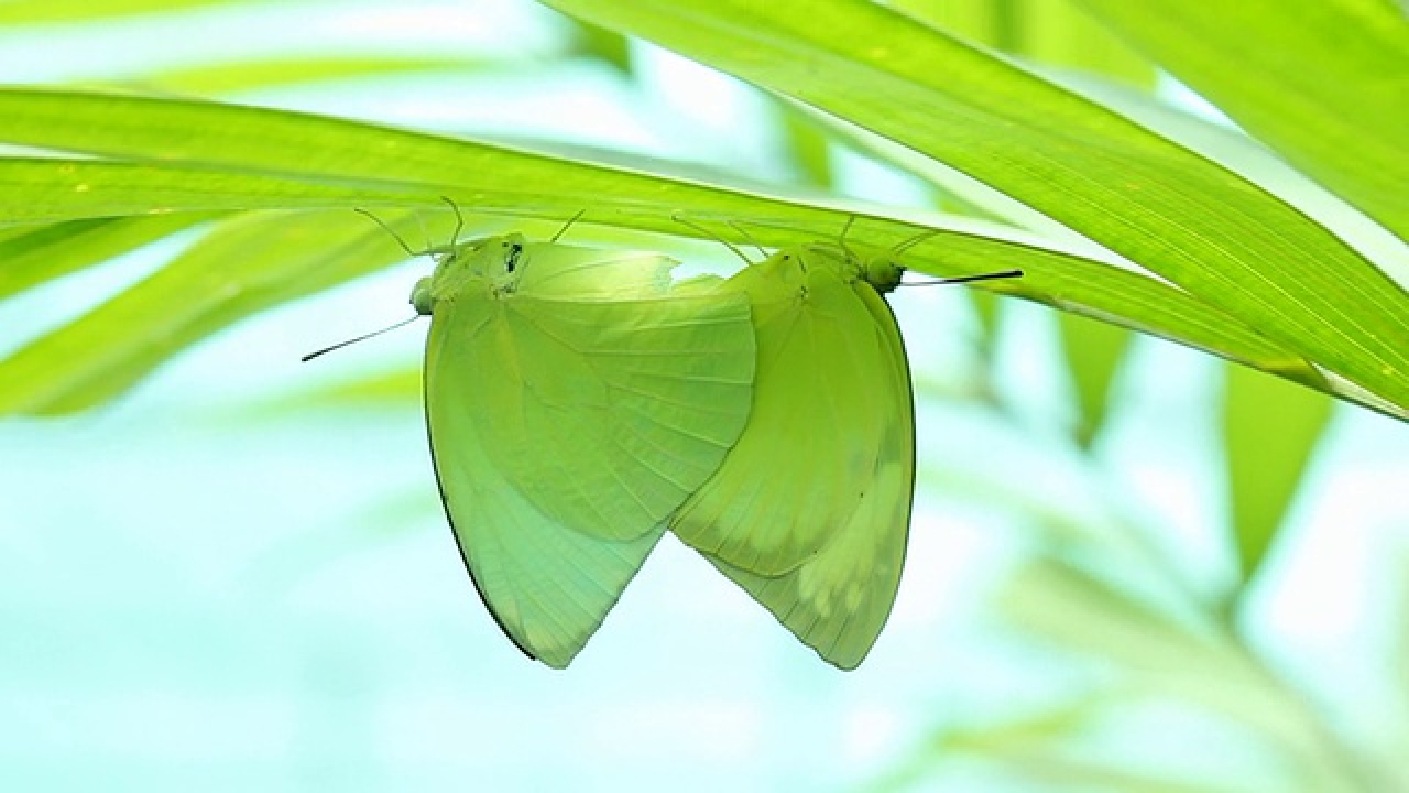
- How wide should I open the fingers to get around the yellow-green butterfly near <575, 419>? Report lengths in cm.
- 2.7 cm.
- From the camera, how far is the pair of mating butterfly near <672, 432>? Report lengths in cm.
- 21.3 cm.
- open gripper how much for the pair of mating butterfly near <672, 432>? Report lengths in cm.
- 4.2 cm.
